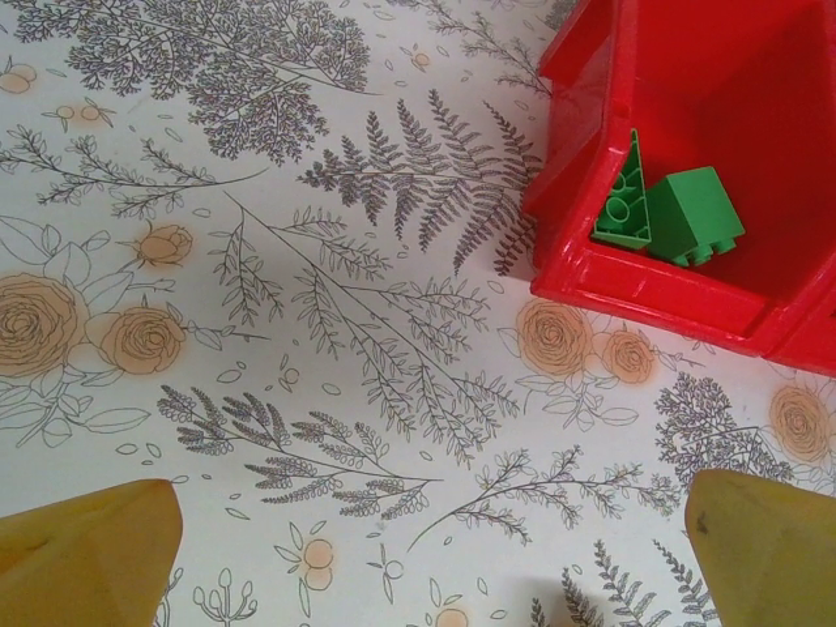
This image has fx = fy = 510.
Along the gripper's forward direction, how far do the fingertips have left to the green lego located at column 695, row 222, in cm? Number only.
16.9
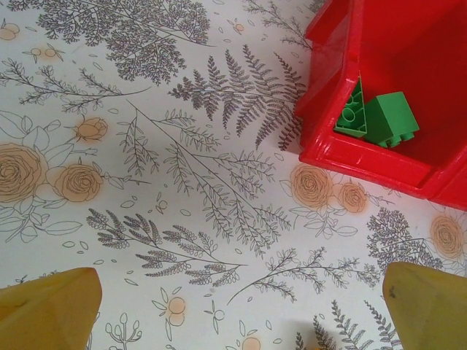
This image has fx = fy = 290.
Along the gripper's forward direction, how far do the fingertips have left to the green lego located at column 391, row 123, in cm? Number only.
16.7
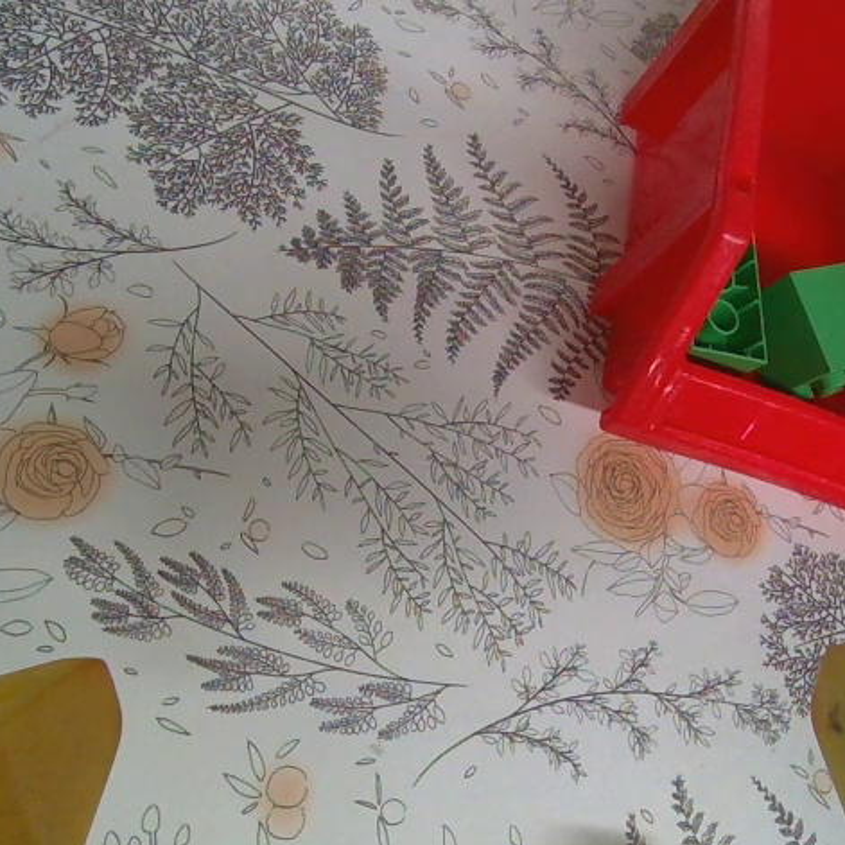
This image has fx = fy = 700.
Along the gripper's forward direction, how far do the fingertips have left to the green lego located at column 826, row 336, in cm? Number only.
16.3
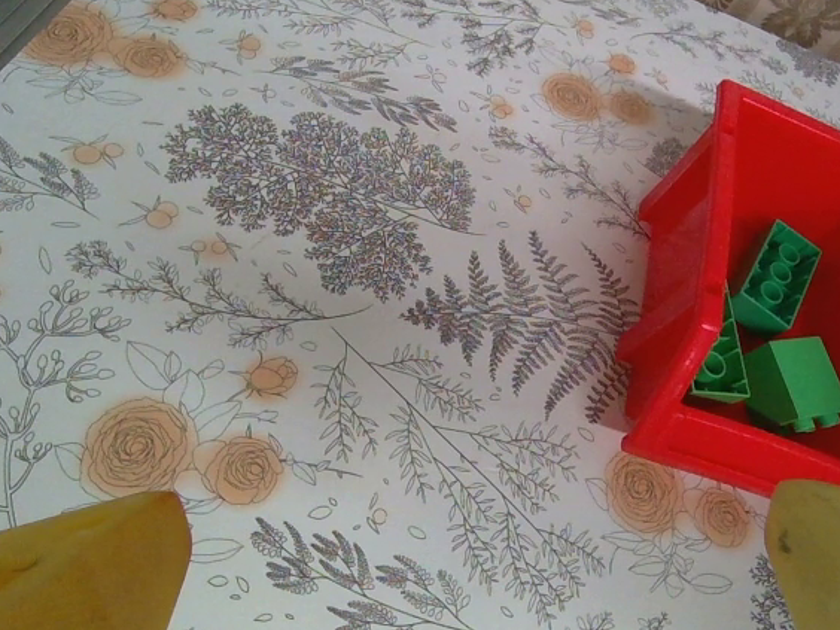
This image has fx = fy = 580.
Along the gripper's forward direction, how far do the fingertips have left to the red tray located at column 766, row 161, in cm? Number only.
23.7
